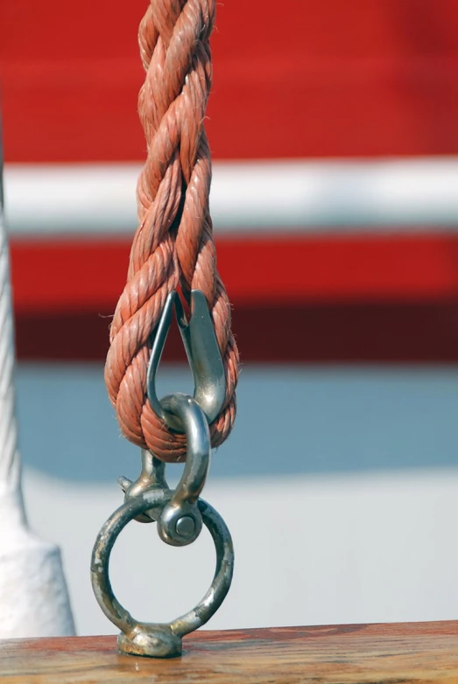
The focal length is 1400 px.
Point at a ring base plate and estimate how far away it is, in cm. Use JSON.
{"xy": [151, 642], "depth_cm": 68.8}
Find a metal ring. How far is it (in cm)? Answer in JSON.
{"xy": [182, 624], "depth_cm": 69.1}
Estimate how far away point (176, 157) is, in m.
0.698
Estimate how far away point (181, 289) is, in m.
0.705
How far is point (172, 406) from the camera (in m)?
0.680
